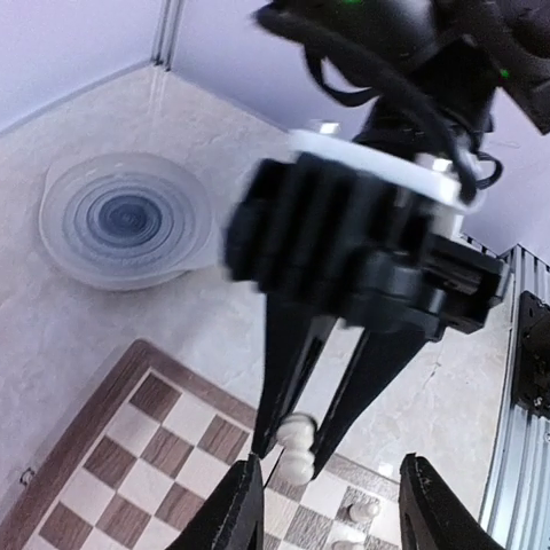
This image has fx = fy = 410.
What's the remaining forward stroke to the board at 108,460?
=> 3.6 in
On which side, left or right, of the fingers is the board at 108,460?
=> Left
